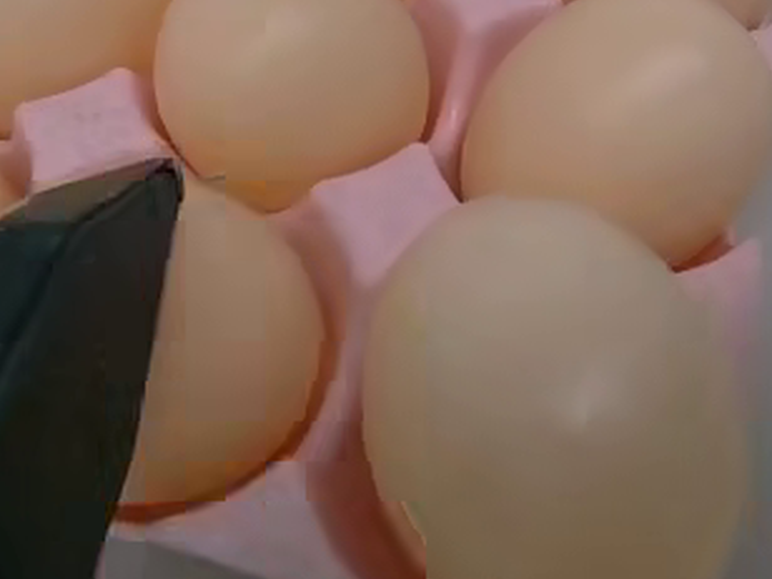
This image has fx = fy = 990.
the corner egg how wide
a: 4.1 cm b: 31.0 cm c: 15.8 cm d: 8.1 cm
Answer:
a
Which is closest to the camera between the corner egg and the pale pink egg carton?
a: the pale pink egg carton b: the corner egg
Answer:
b
